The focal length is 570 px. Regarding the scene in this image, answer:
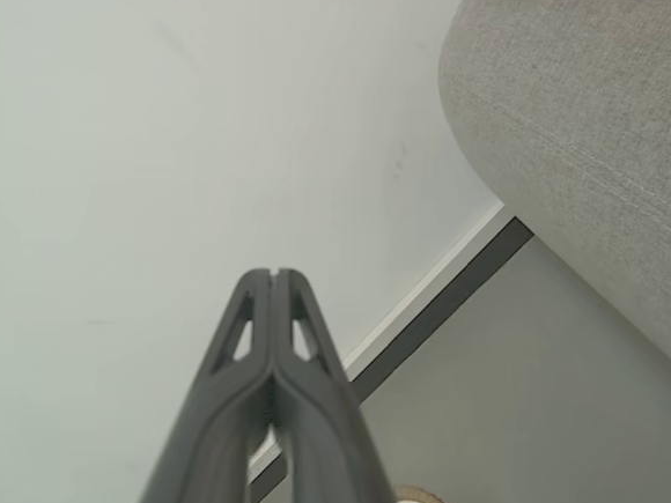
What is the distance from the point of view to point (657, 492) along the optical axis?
484 millimetres

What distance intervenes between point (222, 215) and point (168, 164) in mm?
82

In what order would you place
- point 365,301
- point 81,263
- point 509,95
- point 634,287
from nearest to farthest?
point 634,287, point 509,95, point 81,263, point 365,301

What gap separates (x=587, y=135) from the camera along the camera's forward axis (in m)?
0.280

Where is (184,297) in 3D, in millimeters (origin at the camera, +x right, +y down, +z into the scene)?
(-181, 55, 656)

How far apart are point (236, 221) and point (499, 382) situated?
0.352 metres

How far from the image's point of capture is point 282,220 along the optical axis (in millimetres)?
636

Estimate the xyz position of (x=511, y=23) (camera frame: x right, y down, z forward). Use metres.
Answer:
(0.107, -0.140, 0.353)

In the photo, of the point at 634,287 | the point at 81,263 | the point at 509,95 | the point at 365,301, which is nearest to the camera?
the point at 634,287

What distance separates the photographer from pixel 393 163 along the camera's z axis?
0.632 m

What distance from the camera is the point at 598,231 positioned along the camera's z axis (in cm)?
28.4

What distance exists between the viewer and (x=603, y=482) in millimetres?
520

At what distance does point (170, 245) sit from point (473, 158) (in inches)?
13.87

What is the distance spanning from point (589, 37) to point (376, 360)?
53.8 centimetres

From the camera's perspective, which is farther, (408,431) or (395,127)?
(408,431)

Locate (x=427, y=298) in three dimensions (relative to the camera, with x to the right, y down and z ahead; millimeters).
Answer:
(114, 60, 727)

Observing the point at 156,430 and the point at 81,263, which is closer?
the point at 81,263

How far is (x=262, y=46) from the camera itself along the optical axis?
1.780 ft

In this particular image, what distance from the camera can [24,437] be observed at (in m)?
0.704

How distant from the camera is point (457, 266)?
0.712 m

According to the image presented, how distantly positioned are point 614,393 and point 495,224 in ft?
0.752

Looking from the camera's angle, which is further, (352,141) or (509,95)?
(352,141)

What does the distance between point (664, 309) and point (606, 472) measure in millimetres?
335
